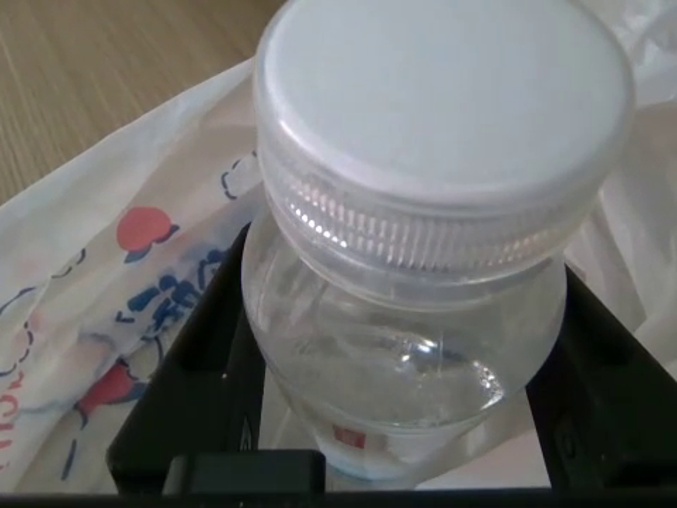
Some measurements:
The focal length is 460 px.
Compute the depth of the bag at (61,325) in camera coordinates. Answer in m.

0.220

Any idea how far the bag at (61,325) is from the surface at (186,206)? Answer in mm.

82

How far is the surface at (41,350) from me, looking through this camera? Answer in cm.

21.6

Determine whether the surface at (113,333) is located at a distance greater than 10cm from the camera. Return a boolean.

true

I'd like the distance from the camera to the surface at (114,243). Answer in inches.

8.4

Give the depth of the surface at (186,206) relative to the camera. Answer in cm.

22.5

